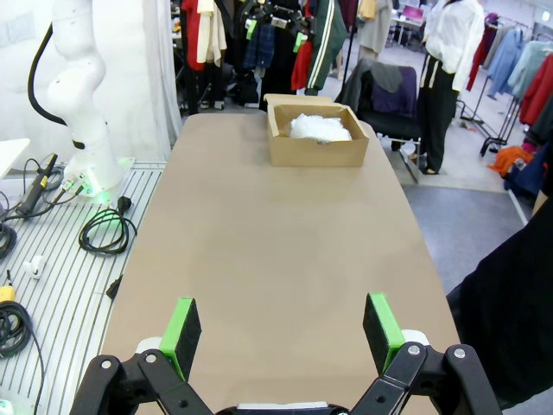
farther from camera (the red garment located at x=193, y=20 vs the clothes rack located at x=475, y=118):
the clothes rack
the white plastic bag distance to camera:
82 centimeters
